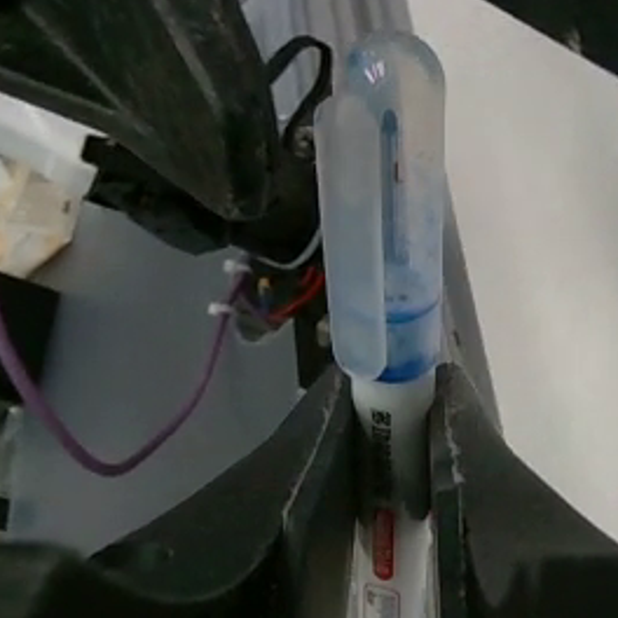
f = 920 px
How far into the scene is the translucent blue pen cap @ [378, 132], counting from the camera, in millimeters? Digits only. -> 101
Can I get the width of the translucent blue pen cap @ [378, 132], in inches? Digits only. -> 0.6
